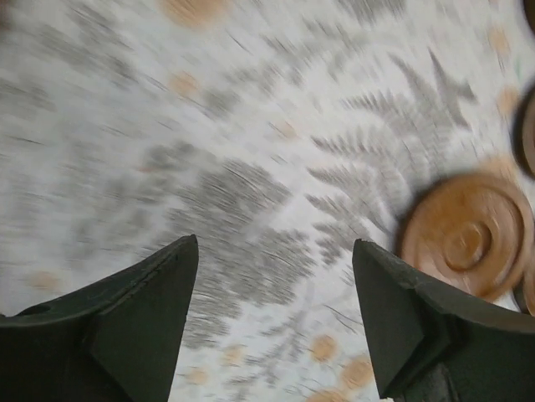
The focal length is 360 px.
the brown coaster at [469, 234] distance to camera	26.0 cm
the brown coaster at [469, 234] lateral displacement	right 14.0 cm
